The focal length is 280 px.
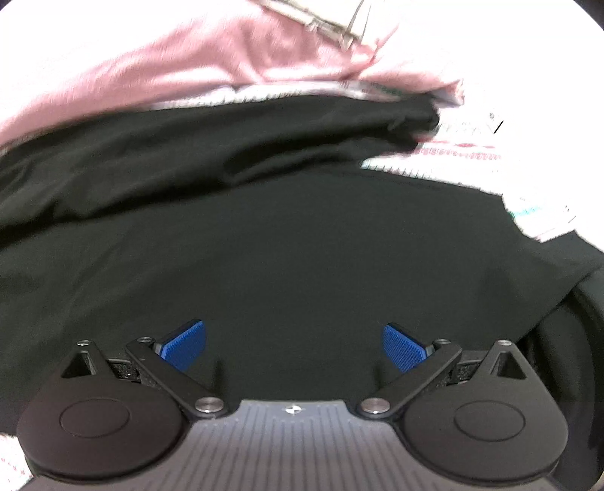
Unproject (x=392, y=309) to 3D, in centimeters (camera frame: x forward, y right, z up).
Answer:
(21.8, 8.1, -4.0)

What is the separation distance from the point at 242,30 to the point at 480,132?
0.439 m

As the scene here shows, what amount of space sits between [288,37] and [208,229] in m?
0.325

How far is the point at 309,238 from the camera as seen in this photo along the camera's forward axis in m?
0.252

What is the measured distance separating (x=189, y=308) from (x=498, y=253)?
1.017 ft

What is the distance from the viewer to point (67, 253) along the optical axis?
22.6cm

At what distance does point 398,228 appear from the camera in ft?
0.859

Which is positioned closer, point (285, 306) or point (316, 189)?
point (285, 306)

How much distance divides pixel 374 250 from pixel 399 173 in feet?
0.430

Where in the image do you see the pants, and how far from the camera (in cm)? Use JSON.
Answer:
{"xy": [287, 242], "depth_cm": 25.0}

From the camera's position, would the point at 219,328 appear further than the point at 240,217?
No

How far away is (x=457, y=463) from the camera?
0.114 ft

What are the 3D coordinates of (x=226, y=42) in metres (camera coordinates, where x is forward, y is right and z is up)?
(0.315, -0.099, 0.322)

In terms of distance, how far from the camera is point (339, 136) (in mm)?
310

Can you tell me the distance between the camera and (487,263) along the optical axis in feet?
0.791

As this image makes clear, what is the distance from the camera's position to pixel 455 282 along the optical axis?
23.1cm

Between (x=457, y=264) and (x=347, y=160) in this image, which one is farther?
(x=347, y=160)

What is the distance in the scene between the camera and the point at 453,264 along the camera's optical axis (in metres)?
0.242
